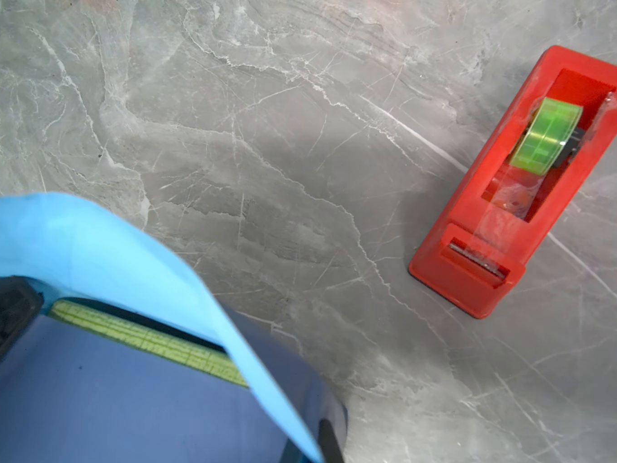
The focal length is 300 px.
Do I correct left or right to get aligned with the green roll at (551, 134)?
right
How far is the green roll at (551, 134) beyond where the jaws currently end, along the gripper axis, in centimeters? Roughly is fine. Just the number.
11
